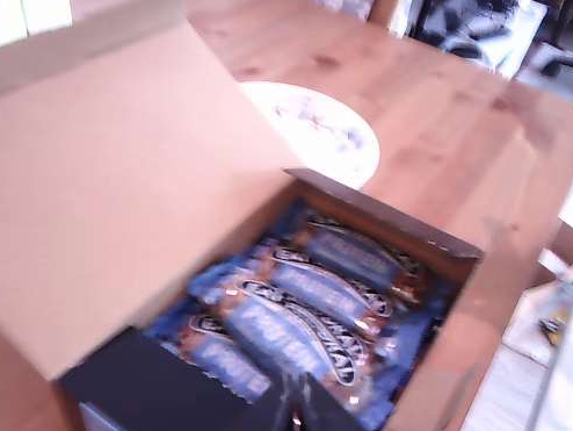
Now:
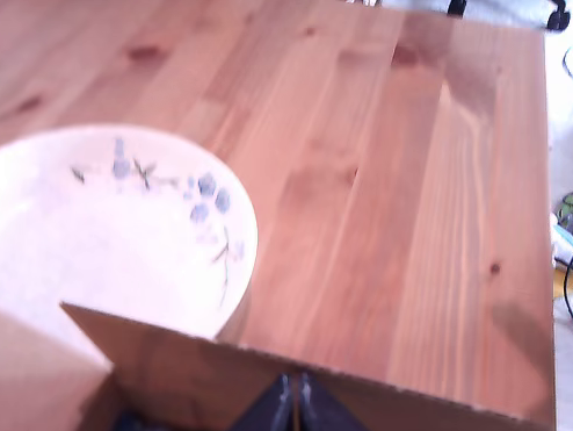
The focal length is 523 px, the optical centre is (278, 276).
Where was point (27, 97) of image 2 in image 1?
[249, 66]
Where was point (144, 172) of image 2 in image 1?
[316, 120]
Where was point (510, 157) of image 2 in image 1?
[550, 177]
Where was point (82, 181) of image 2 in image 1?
[279, 115]
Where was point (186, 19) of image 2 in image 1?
[357, 47]
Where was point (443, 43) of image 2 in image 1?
[530, 104]
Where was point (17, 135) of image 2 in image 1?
[242, 85]
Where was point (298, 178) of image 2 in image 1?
[406, 151]
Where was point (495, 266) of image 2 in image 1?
[516, 227]
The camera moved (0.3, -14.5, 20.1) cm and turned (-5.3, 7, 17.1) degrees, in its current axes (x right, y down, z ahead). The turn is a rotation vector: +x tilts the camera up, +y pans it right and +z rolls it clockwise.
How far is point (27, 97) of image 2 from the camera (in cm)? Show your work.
Match in image 1: (249, 66)
Lens distortion: small
Corrected for the turn = (249, 66) rotated by (5.3, -7, -17.1) degrees = (110, 32)
Shift in x = 110 - 27 = 83 px
Pixels from centre = 110 - 278 = -168 px
Depth = (focal length * move right - pixels from centre * move ahead) / shift = (523 * 0.3 - (-168) * 20.1) / 83 = (156.9 - (-3376.8)) / 83 = 3533.7 / 83 = 42.6 cm
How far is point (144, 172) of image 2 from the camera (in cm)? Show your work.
Match in image 1: (316, 120)
Lens distortion: small
Corrected for the turn = (316, 120) rotated by (5.3, -7, -17.1) degrees = (196, 71)
Shift in y = 71 - 172 = -101 px
Pixels from centre = 71 - 276 = -205 px
Depth = (focal length * move down - pixels from centre * move ahead) / shift = (523 * (-14.5) - (-205) * 20.1) / (-101) = (-7583.5 - (-4120.5)) / (-101) = -3463 / (-101) = 34.3 cm
